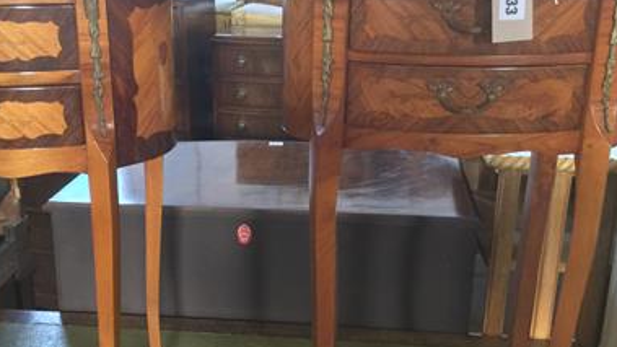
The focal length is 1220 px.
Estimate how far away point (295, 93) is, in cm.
148.8
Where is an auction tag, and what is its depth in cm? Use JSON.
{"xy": [511, 2], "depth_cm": 134.0}
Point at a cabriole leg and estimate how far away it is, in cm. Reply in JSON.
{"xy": [567, 320], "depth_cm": 148.5}
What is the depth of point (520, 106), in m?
1.407
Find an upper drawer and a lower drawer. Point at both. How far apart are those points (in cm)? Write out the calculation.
Upper drawer: pixel (464, 18), depth ~ 137.8 cm
Lower drawer: pixel (466, 98), depth ~ 140.6 cm
Difference across the image ~ 8.7 cm
Depth difference = 140.6 - 137.8 = 2.8 cm
Straight-line distance = sqrt(difference across the image**2 + depth difference**2) = sqrt(8.7**2 + 2.8**2) = 9.1 cm
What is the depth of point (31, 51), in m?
1.433
